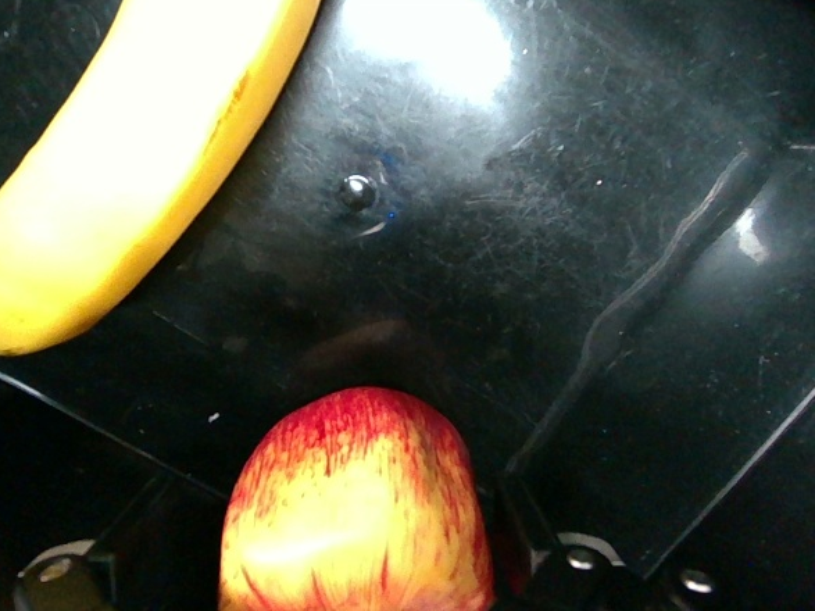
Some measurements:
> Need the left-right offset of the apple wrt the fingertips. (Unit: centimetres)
right: 0.6
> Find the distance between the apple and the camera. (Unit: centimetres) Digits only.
11.4
